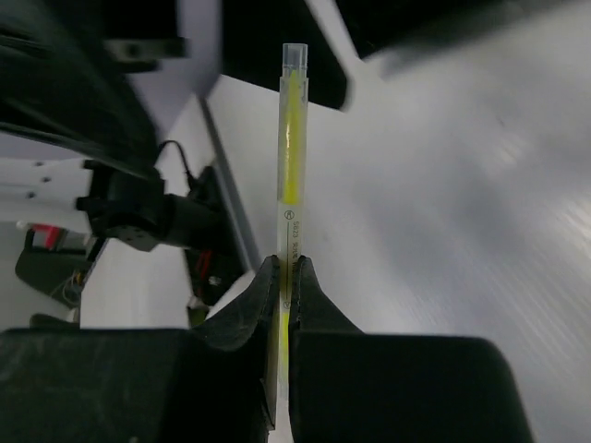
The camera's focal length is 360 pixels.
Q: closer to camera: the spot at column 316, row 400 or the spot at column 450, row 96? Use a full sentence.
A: The nearer to the camera, of the spot at column 316, row 400 and the spot at column 450, row 96, is the spot at column 316, row 400.
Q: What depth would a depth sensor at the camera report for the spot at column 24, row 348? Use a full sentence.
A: The spot at column 24, row 348 is at a depth of 3 cm.
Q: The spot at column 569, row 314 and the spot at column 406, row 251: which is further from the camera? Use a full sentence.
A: Ranking the spot at column 569, row 314 and the spot at column 406, row 251 by depth, the farther comes out as the spot at column 406, row 251.
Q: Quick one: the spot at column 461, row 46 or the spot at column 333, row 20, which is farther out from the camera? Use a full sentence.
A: Between the spot at column 333, row 20 and the spot at column 461, row 46, the more distant from the lens is the spot at column 333, row 20.
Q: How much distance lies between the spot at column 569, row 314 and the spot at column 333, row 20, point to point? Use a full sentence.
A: A string stretched from the spot at column 569, row 314 to the spot at column 333, row 20 would measure 38 cm.
